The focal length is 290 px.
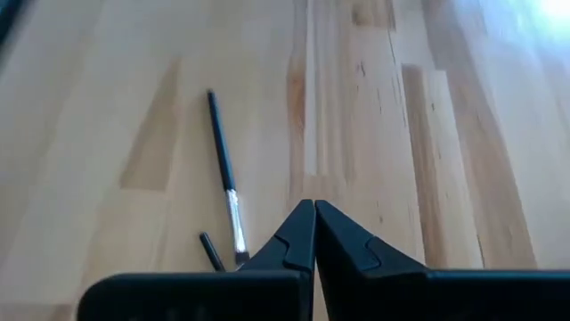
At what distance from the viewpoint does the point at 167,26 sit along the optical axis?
241 millimetres

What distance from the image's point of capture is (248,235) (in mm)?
189

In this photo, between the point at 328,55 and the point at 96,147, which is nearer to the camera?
the point at 96,147

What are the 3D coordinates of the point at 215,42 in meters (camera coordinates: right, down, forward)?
(-0.063, -0.099, 0.241)

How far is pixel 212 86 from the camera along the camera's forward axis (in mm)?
226

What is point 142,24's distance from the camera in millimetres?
238

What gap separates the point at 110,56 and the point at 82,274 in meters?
0.158

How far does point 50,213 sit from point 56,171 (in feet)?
0.090

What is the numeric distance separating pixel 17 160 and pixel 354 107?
0.239 m

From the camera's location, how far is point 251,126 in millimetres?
218

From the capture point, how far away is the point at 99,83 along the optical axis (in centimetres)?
21.3

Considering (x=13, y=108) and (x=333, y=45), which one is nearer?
(x=13, y=108)

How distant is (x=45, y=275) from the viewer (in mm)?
166

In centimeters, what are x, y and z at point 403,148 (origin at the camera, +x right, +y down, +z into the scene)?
(9.0, -0.9, 22.9)

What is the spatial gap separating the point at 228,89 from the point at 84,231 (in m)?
0.136

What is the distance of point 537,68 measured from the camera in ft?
0.927

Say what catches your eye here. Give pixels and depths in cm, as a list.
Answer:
- silver ferrule [235,214]: 19.2 cm

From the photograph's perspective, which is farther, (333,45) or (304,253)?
(333,45)
